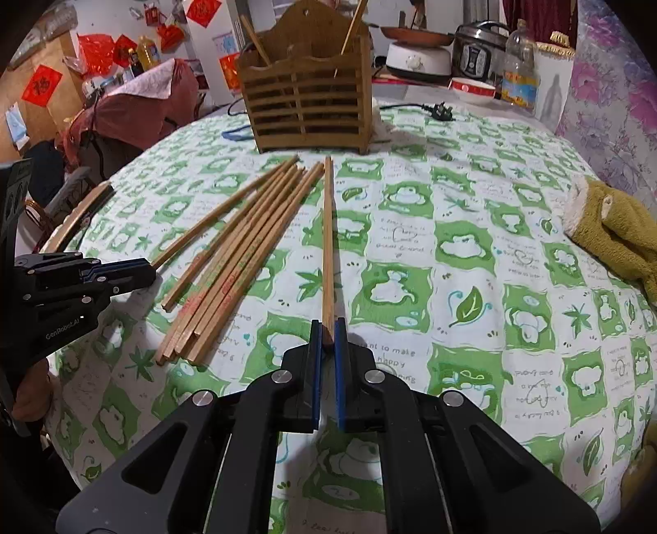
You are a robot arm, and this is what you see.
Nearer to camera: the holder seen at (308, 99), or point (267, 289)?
point (267, 289)
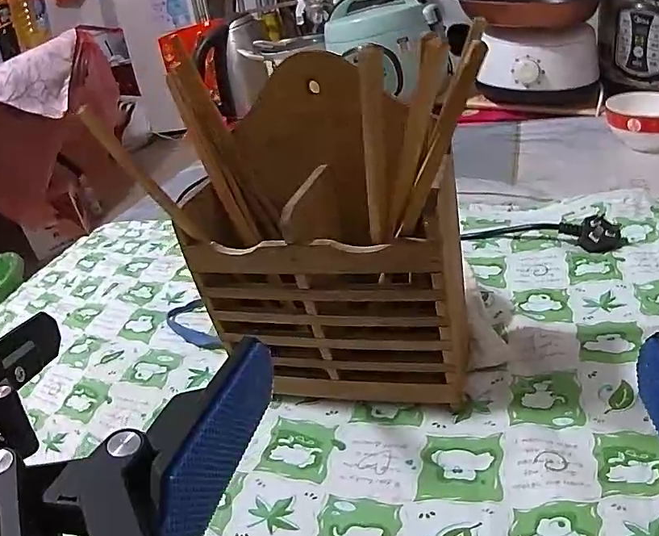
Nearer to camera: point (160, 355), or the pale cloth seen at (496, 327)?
pale cloth seen at (496, 327)
